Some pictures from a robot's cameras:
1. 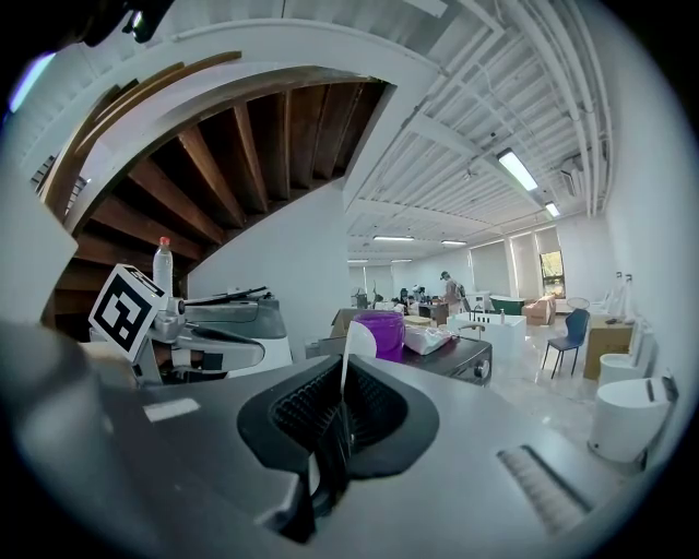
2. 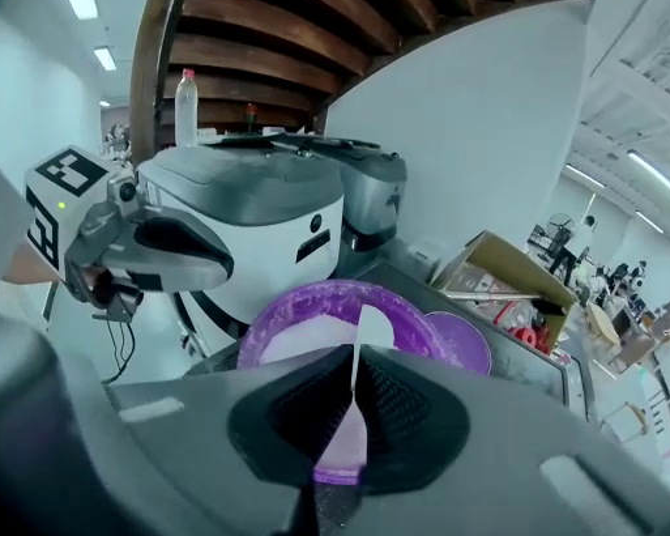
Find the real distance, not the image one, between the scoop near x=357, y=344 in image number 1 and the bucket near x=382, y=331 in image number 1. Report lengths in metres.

~0.35 meters.

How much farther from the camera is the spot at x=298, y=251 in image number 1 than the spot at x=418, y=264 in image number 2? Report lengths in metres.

0.75 meters.

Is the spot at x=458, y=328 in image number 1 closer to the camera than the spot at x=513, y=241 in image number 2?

No.

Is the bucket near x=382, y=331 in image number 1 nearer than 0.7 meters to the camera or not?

Yes.

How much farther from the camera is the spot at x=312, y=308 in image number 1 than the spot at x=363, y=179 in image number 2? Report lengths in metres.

0.86 meters.

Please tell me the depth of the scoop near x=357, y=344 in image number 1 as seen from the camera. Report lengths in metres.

~0.13 meters.

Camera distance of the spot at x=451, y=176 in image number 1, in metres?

~1.95 meters.

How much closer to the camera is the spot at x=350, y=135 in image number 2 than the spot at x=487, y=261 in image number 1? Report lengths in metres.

2.93 meters.

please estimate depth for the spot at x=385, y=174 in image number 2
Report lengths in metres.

~0.86 meters.

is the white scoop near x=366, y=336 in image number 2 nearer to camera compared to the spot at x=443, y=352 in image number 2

Yes.

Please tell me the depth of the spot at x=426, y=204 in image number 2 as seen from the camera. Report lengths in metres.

~1.20 meters.

